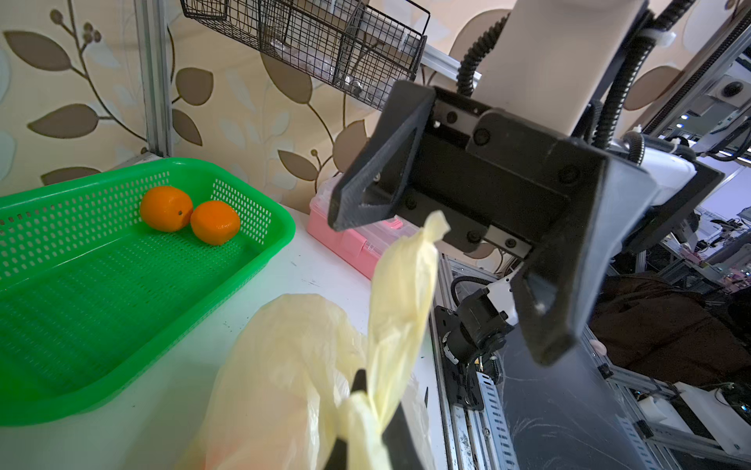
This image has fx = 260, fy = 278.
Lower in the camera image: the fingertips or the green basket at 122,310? the fingertips
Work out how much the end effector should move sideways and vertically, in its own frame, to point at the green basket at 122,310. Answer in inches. left by 13.7in, then down by 6.4in
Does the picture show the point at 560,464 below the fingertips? yes
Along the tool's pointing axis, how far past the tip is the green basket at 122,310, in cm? ~21.3cm
